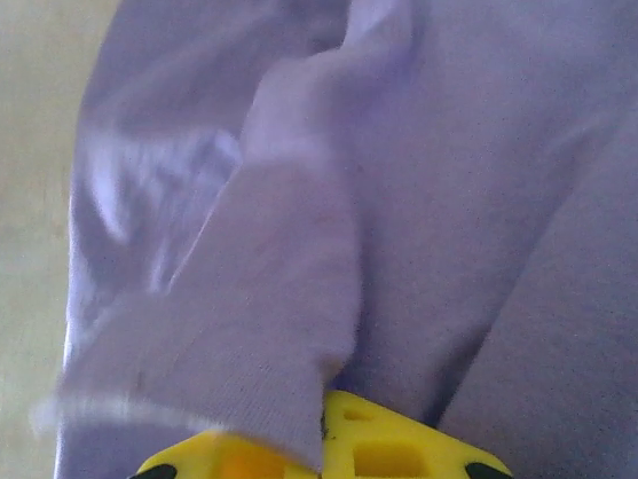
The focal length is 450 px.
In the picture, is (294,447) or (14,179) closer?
(294,447)

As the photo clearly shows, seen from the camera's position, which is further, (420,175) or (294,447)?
(420,175)

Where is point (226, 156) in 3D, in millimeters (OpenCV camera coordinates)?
(-34, -30, 164)

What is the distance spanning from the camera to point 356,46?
0.148 metres

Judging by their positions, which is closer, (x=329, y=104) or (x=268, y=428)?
(x=268, y=428)

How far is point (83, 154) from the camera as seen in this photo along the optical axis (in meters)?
0.182

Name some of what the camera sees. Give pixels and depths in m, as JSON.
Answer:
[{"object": "t-shirt", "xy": [466, 199], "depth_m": 0.145}]

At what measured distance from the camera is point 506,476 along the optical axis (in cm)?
6.0

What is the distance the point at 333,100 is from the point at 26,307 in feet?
0.569

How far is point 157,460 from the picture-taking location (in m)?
0.065

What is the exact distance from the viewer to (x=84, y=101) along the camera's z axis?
7.39 inches

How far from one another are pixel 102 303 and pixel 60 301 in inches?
1.42

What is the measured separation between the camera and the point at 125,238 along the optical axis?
17.9cm

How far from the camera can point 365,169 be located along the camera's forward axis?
145mm

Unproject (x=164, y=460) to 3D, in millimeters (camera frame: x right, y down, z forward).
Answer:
(-23, 32, 65)

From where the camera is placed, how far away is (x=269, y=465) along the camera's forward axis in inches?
2.73

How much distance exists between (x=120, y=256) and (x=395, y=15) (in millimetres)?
137

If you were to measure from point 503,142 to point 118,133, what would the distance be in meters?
0.141
